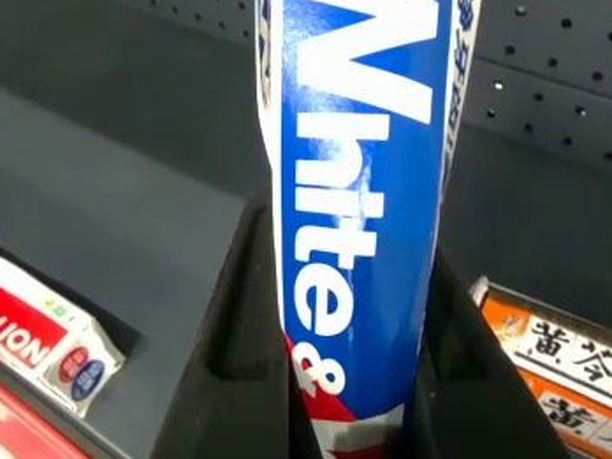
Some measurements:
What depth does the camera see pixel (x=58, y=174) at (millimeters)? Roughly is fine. 359
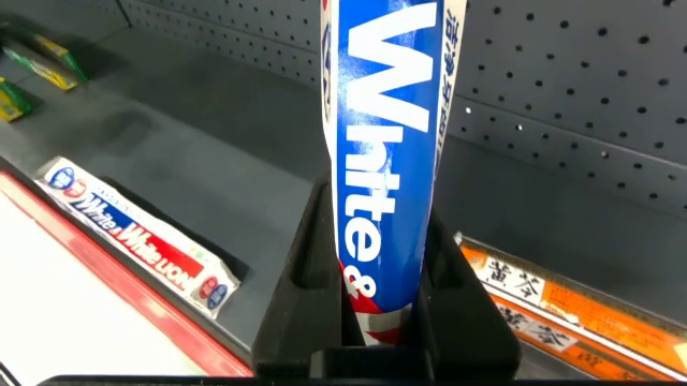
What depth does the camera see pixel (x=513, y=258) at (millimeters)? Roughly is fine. 222
